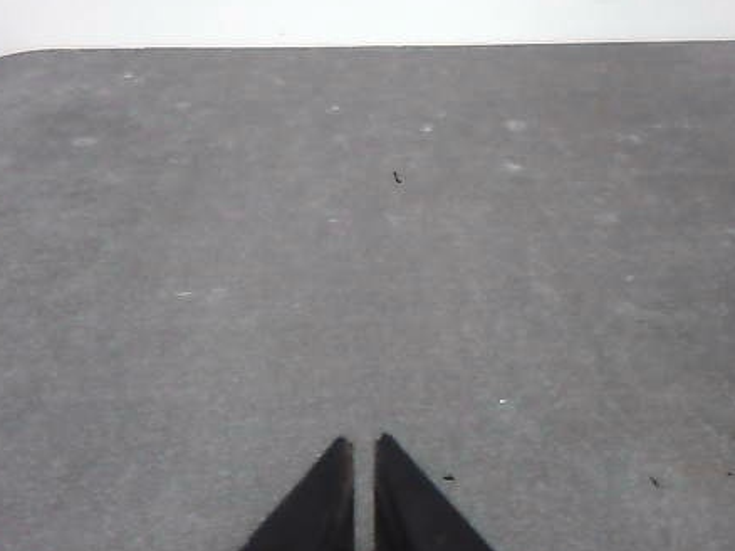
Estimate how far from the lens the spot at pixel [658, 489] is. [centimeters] Roughly 26.9 centimeters.
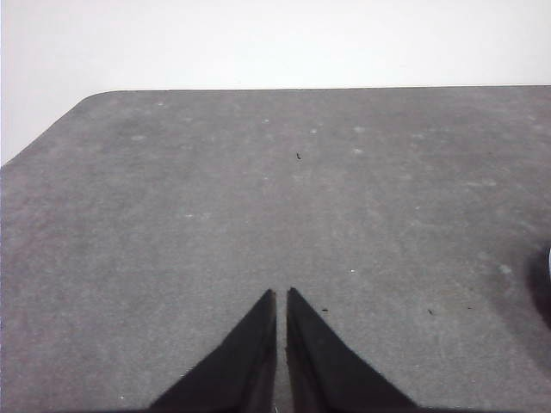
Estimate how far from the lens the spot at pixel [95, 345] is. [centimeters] Roughly 24.9 centimeters.
